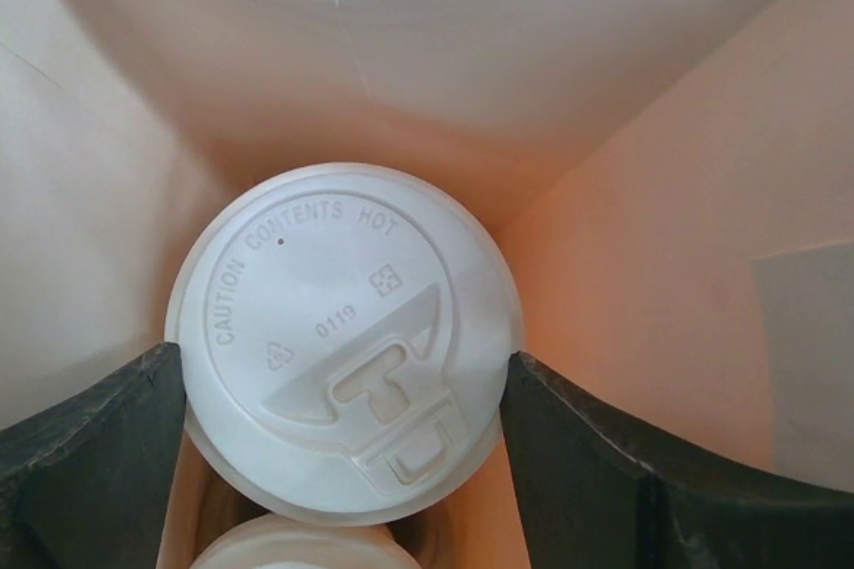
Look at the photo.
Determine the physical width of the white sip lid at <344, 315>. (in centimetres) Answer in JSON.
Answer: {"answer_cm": 8}
